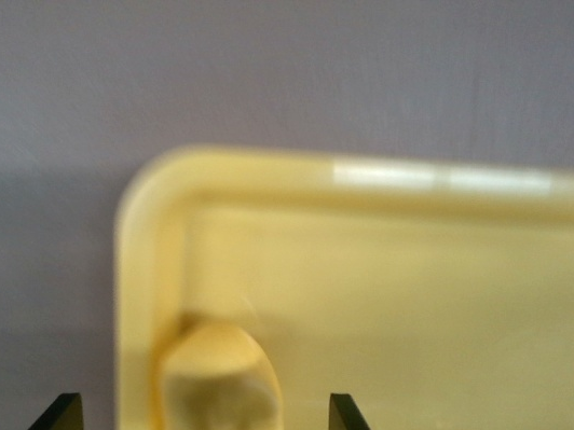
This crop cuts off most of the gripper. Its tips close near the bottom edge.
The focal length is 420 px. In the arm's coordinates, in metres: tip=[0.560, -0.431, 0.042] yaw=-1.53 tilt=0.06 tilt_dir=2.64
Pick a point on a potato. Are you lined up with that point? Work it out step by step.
Potato: at (220, 421)
Spot straight below the gripper: (209, 407)
Gap right in the image ≈ 0.005 m
Gap up in the image ≈ -0.007 m
Image right, in the arm's axes = (cos(yaw), sin(yaw)) = (cos(-1.53), sin(-1.53)) = (0.041, -0.999)
Image up, in the arm's axes = (-sin(yaw), cos(yaw)) = (0.999, 0.041)
Move = gap right × image right + gap up × image up = 0.005 × (0.041, -0.999) + (-0.007) × (0.999, 0.041) = (-0.007, -0.005) m
Goal = tip + move = (0.560, -0.431) + (-0.007, -0.005) = (0.553, -0.436) m
Distance to move = √((-0.007)² + (-0.005)²) = 0.009 m
Lined up (within 0.02 m)? 0.009 < 0.02, so yes
